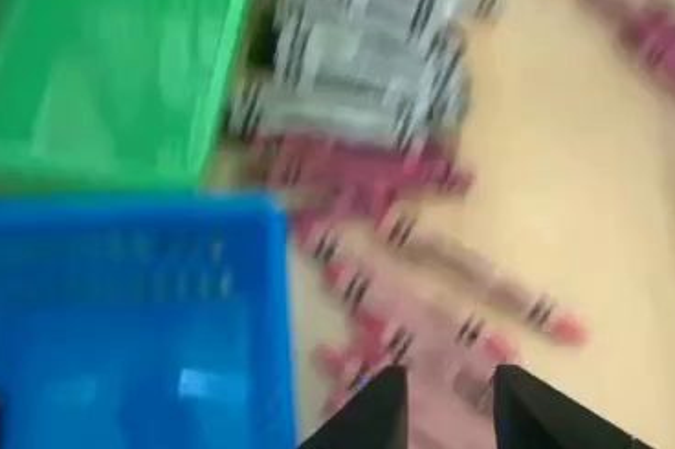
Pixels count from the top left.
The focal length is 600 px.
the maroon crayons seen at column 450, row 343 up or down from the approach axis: down
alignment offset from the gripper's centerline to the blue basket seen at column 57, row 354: left 0.123 m and down 0.035 m
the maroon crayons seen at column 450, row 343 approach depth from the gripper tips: 0.099 m
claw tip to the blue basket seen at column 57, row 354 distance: 0.150 m
